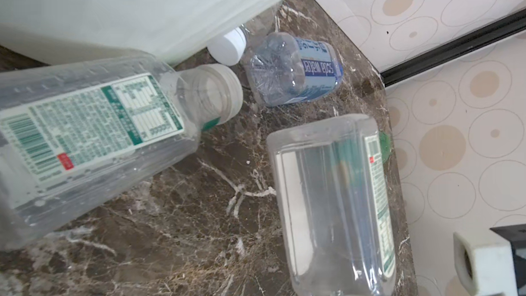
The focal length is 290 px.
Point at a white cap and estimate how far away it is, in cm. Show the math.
Position in the image: (226, 48)
Endpoints: (213, 57), (246, 40)
Span in pixels = √((246 - 213)² + (57 - 40)²) = 37 px
True span ≈ 3.3 cm
Depth = focal length × true span / span in pixels = 290 × 3.3 / 37 = 25.9 cm
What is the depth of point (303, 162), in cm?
13.6
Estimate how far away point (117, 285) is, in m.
0.173
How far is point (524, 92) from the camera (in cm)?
62.2
